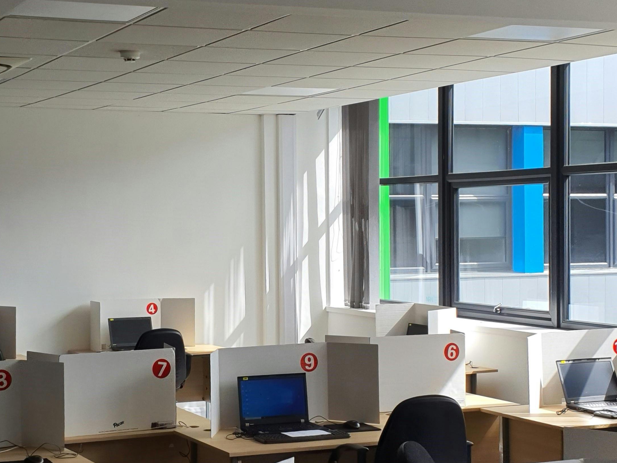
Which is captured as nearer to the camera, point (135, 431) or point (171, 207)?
point (135, 431)

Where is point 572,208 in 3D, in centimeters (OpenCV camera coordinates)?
(198, -17, 814)

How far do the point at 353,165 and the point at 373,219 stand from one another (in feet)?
1.78

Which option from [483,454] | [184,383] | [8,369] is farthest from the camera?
[184,383]

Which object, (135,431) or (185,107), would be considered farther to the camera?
(185,107)

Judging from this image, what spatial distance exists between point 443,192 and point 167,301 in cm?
259

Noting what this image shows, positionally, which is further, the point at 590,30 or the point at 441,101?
the point at 441,101

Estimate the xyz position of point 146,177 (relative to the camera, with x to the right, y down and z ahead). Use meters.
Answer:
(-1.42, -0.47, 9.18)

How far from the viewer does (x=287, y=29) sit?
5.33 meters

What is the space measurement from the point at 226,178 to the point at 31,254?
191 centimetres

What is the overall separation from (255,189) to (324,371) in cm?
394

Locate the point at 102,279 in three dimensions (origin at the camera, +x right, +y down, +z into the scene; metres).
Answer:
(-1.77, 0.41, 8.97)

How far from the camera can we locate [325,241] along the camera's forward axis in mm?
9992

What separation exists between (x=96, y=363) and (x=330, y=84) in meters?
3.10

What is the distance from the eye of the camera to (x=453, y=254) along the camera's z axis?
9344 millimetres

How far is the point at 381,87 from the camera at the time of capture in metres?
7.86

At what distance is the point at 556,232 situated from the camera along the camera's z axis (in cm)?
821

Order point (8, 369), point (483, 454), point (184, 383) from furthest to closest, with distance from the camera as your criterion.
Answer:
1. point (184, 383)
2. point (483, 454)
3. point (8, 369)

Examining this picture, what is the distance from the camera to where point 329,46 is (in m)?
5.90

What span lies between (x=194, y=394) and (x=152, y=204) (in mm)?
1692

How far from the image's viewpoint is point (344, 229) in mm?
10048

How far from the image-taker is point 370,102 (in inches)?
385

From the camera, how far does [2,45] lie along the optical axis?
5562mm
